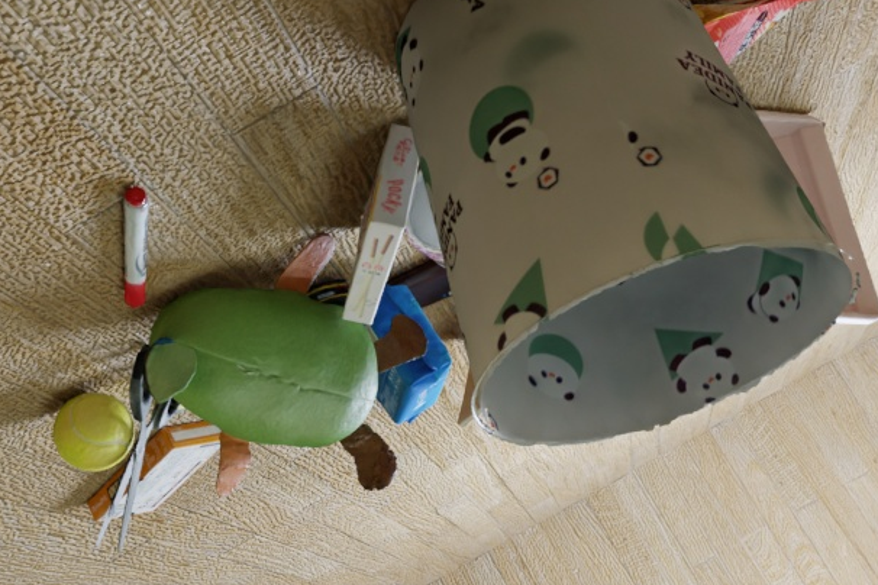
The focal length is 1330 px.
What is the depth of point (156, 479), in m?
1.31
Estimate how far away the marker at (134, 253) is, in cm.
90.0
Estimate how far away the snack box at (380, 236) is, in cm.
98.6
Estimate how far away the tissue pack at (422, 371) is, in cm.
120.0
